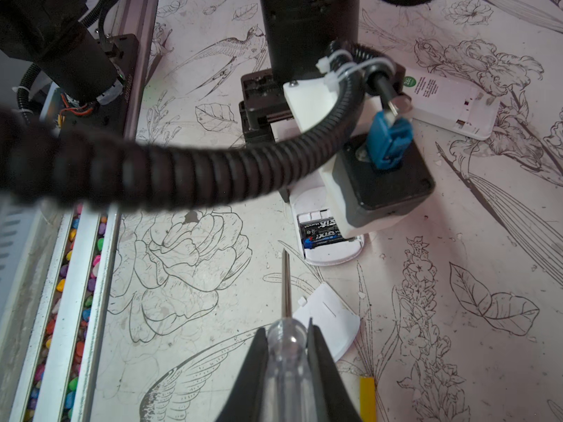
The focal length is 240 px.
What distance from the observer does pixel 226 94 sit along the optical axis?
0.972ft

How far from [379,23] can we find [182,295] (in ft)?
1.313

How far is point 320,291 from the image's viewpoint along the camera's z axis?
19.9 cm

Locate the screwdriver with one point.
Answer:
(285, 285)

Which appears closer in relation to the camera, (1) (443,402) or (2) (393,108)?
(2) (393,108)

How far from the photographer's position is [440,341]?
0.179 metres

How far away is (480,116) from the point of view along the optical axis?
0.783 ft

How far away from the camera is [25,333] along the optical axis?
8.20 inches

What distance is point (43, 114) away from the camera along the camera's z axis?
0.309 meters

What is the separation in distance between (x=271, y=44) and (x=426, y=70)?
0.239m

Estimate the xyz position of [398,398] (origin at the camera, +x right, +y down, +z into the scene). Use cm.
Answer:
(8.3, 12.4, 17.0)

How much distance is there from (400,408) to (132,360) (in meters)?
0.205

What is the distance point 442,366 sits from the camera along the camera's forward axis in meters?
0.174

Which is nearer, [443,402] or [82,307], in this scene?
[443,402]

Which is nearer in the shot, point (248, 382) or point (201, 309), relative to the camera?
point (248, 382)

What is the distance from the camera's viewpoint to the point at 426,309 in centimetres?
18.8

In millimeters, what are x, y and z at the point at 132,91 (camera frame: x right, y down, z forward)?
(-195, -147, 311)

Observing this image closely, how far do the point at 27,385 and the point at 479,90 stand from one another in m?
0.504
